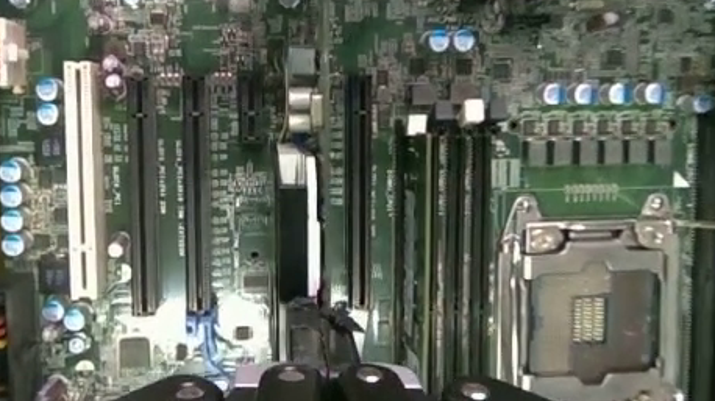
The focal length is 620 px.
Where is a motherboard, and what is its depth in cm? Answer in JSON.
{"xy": [481, 130], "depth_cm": 22.9}
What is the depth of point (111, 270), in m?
0.23
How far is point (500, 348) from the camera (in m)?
0.24
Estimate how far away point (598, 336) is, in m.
0.25
